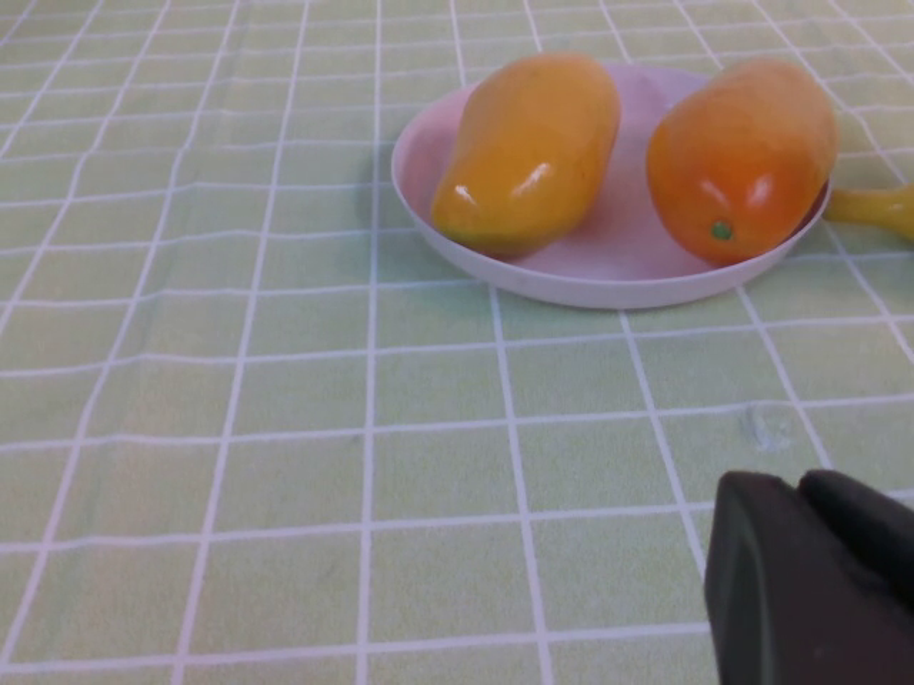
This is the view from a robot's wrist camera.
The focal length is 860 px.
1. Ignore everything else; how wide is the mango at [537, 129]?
62 mm
